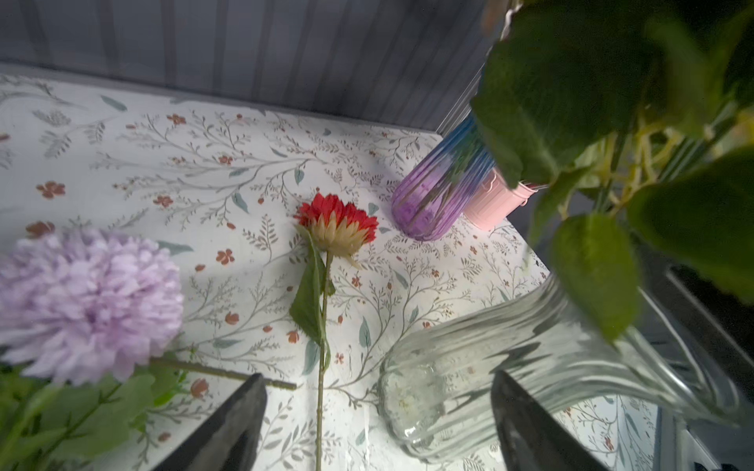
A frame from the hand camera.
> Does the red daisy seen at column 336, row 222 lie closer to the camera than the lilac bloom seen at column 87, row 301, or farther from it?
farther
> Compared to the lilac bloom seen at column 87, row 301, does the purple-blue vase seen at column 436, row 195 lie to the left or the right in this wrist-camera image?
right
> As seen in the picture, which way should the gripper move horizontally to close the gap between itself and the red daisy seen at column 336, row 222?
left
